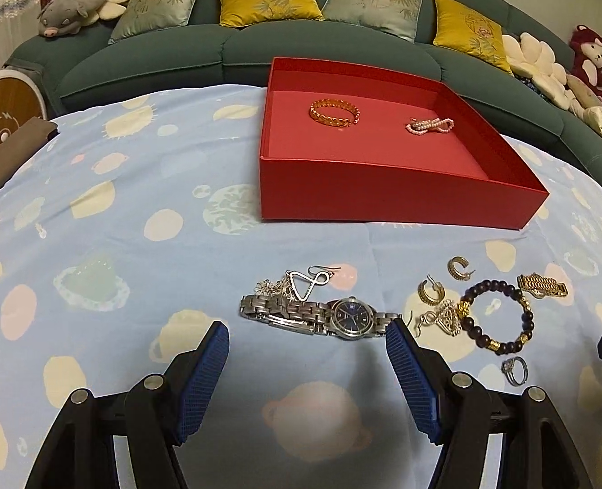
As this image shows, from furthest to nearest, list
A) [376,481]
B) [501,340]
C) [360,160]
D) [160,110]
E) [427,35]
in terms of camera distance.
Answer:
[427,35], [160,110], [360,160], [501,340], [376,481]

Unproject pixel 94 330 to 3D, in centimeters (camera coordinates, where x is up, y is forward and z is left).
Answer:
(-4.9, 12.6, 12.2)

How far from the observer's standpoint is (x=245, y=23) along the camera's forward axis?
82.1 cm

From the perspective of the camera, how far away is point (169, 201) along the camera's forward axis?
7.60 inches

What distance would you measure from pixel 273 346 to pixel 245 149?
0.175 m

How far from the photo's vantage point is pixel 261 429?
4.22 inches

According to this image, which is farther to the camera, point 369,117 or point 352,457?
point 369,117

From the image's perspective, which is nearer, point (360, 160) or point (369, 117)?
point (360, 160)

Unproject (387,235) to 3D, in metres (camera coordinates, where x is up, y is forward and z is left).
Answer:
(0.006, 0.185, -0.059)

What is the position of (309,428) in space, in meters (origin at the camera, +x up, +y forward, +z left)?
(-0.085, 0.109, -0.003)

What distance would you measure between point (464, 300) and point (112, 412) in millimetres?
192

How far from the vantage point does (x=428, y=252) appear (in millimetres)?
179

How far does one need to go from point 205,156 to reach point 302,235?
4.85 inches

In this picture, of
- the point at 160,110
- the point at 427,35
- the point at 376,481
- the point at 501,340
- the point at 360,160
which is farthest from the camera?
the point at 427,35

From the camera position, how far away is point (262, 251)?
170mm

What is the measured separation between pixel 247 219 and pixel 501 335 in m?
0.189

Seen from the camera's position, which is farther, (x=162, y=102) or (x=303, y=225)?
(x=162, y=102)

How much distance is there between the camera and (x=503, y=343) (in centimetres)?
13.3

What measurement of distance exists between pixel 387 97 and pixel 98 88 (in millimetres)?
970

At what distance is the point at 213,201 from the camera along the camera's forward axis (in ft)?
0.642

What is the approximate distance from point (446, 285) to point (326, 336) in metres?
0.088

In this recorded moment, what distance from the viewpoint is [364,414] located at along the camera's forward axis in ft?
0.374

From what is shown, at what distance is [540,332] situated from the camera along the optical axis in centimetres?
14.1
